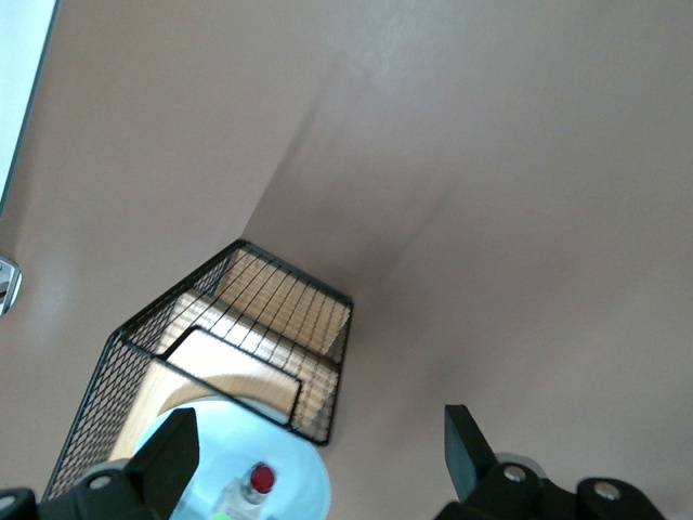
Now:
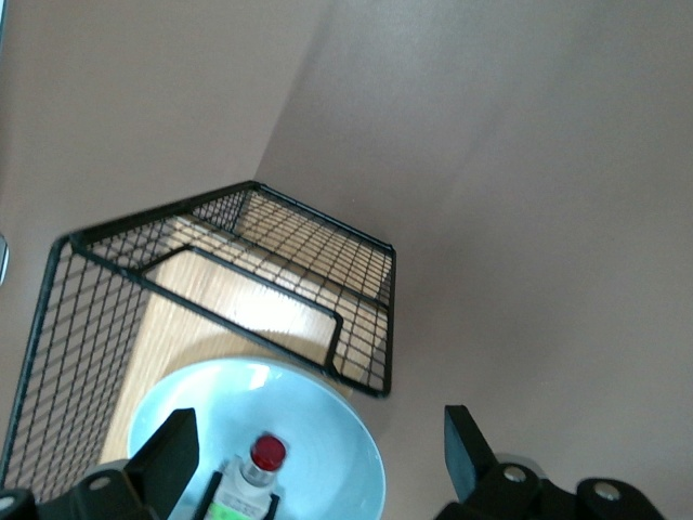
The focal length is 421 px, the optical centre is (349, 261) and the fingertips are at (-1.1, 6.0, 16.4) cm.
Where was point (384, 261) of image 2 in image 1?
[343, 313]
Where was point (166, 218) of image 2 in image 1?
[177, 297]
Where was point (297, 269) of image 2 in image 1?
[273, 336]
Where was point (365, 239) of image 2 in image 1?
[330, 293]
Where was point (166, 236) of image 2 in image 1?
[178, 316]
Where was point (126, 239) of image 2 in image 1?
[151, 322]
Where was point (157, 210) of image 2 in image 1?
[171, 291]
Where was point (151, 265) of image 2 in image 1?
[172, 350]
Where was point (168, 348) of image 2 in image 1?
[169, 386]
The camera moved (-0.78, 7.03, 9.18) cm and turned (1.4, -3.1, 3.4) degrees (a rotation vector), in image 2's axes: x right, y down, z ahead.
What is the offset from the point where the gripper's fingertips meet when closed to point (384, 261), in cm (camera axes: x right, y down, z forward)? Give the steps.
In image 1: (343, 313)
Lens distortion: small
Corrected for the turn = (343, 313) rotated by (-1.4, 3.1, -3.4) degrees = (369, 323)
Parallax in y = 323 - 261 = 62 px
Pixels from centre = 323 - 261 = 62 px
Depth = (focal length * move down - pixels from centre * move ahead) / parallax = (421 * 7.03 - 62 * 9.18) / 62 = (2959.63 - 569.16) / 62 = 2390.47 / 62 = 38.6 cm
Right of the camera = (x - centre x) * depth / focal length = (384 - 349) * 38.6 / 421 = 3.2 cm
Down from the camera = (y - centre y) * depth / focal length = (261 - 261) * 38.6 / 421 = 0.0 cm
From the fingertips = (right, down, depth) - fingertips = (3.2, 0.0, 38.6) - (-1.1, 6.0, 16.4) = (4.3, -6.0, 22.2) cm
Between the fingers? no
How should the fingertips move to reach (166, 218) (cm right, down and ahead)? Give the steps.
In image 1: (177, 297)
Lens distortion: small
Corrected for the turn = (177, 297) rotated by (-1.4, 3.1, -3.4) degrees = (205, 316)
Parallax in y = 316 - 218 = 98 px
Pixels from centre = 316 - 261 = 55 px
Depth = (focal length * move down - pixels from centre * move ahead) / parallax = (421 * 7.03 - 55 * 9.18) / 98 = (2959.63 - 504.9) / 98 = 2454.73 / 98 = 25.0 cm
Right of the camera = (x - centre x) * depth / focal length = (166 - 349) * 25.0 / 421 = -10.9 cm
Down from the camera = (y - centre y) * depth / focal length = (218 - 261) * 25.0 / 421 = -2.6 cm
From the fingertips = (right, down, depth) - fingertips = (-10.9, -2.6, 25.0) - (-1.1, 6.0, 16.4) = (-9.8, -8.6, 8.6) cm
Between the fingers? no
